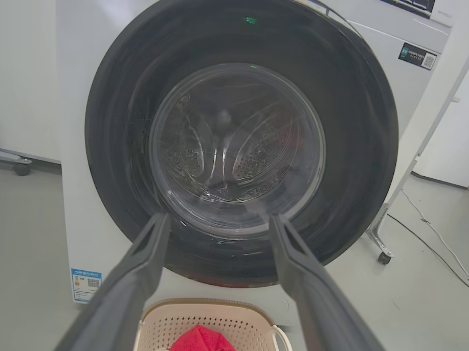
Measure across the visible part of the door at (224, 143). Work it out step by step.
Actual size ≈ 45.8 cm
Endpoints: (85, 143), (397, 143)
Apparent size = 397 − 85 = 312 px
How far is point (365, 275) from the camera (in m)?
0.99
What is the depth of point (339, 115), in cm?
35.5
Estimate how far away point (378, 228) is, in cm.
117.5
